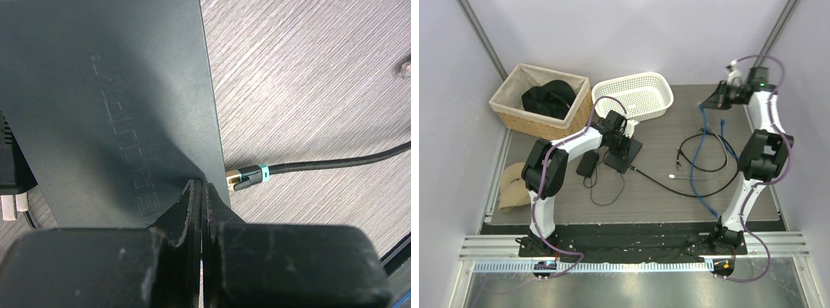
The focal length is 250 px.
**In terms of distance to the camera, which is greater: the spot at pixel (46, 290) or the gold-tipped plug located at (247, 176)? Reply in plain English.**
Farther: the gold-tipped plug located at (247, 176)

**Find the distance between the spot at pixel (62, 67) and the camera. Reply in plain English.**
11.3cm.

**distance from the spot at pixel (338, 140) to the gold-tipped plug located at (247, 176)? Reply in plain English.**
My estimate is 9.3cm.

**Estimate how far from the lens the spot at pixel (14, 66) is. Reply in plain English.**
About 10.8cm.

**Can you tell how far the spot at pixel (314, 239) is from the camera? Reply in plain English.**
Maybe 3.3cm.

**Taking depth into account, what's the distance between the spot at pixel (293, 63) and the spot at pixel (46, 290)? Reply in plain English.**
About 18.0cm.

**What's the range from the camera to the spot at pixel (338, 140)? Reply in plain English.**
About 20.7cm.

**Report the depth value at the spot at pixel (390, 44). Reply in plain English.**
Around 18.9cm.

